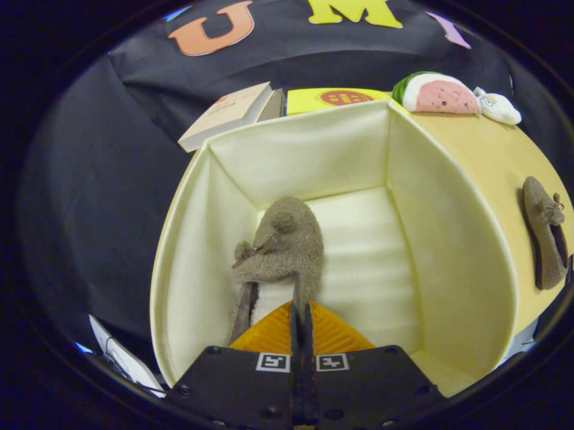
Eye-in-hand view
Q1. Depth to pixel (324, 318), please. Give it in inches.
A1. approximately 4.0 in

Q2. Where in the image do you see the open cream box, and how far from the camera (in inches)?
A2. (451, 239), 3.7 in

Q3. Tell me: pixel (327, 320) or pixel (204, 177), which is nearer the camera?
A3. pixel (327, 320)

